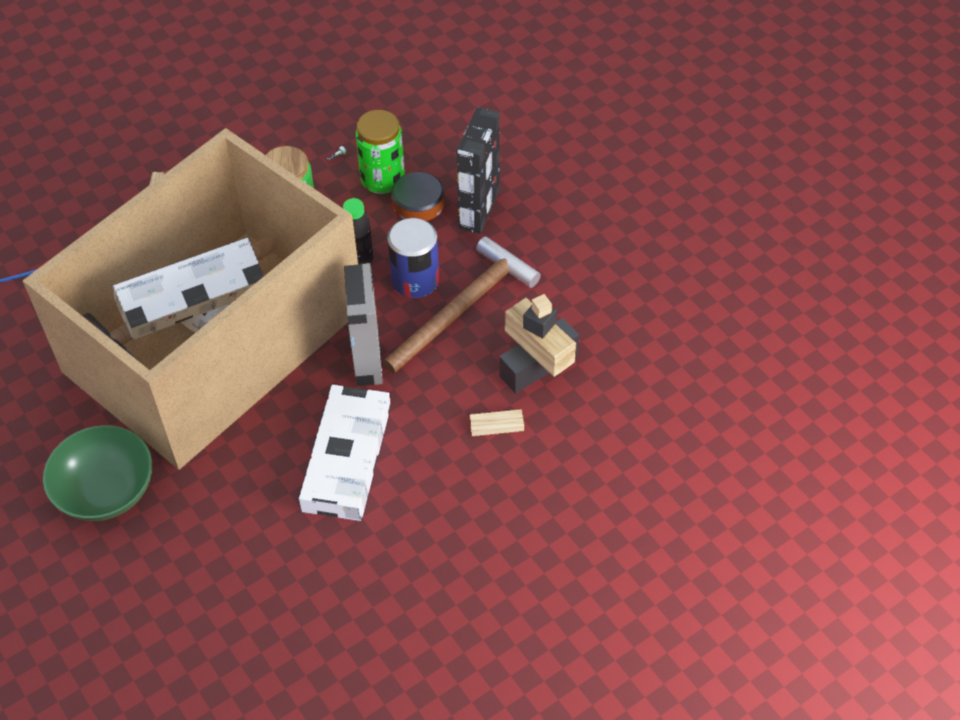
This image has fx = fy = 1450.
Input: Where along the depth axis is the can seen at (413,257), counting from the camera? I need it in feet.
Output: 7.1 feet
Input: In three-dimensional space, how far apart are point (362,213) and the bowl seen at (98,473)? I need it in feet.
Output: 1.8 feet
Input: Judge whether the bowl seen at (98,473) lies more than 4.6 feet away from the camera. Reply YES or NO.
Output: YES
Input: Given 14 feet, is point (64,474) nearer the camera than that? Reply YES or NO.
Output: YES
